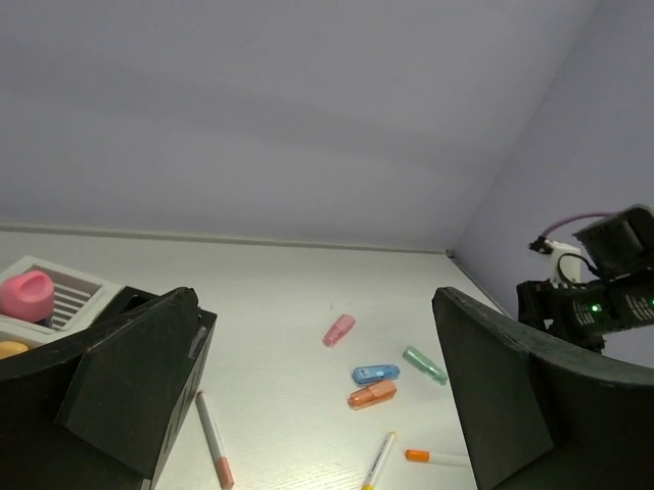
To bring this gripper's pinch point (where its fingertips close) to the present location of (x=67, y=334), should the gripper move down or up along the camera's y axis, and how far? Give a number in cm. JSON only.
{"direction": "down", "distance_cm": 6.1}

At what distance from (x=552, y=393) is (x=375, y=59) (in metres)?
0.773

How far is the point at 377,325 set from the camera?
2.455 feet

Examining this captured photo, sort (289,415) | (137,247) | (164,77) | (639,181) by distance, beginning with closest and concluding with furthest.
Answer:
1. (289,415)
2. (164,77)
3. (137,247)
4. (639,181)

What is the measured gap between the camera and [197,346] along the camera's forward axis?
15.97 inches

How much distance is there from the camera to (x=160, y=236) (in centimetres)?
76.2

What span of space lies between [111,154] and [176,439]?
0.474 meters

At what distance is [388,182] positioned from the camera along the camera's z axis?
3.042 ft

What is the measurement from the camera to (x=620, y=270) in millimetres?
408

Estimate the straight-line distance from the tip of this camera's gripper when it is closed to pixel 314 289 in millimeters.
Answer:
628

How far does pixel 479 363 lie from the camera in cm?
10.8

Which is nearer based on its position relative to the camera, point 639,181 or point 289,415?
point 289,415

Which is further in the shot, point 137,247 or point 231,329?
point 137,247

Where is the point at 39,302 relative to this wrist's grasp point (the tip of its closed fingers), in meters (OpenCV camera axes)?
(-0.265, 0.032, 0.220)

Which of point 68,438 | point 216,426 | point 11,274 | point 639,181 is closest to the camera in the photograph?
point 68,438

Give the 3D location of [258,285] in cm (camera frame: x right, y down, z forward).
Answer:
(-13.1, 6.3, 72.9)

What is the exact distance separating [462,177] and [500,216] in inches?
5.84

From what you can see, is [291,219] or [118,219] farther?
[291,219]

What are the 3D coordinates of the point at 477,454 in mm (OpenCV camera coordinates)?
(41, 57, 110)

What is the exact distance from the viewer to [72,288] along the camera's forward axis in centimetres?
43.0

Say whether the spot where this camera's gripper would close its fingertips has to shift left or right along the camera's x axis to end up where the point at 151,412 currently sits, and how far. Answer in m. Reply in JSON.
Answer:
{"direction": "left", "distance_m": 0.045}

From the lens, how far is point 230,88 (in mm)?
676

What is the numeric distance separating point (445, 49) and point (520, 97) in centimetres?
26.1

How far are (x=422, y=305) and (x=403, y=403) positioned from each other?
0.935 feet

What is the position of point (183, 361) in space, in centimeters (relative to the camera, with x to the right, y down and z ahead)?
(-5.1, 3.9, 13.8)

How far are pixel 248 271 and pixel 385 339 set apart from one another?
0.929 feet

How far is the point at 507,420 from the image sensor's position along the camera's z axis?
3.59 inches
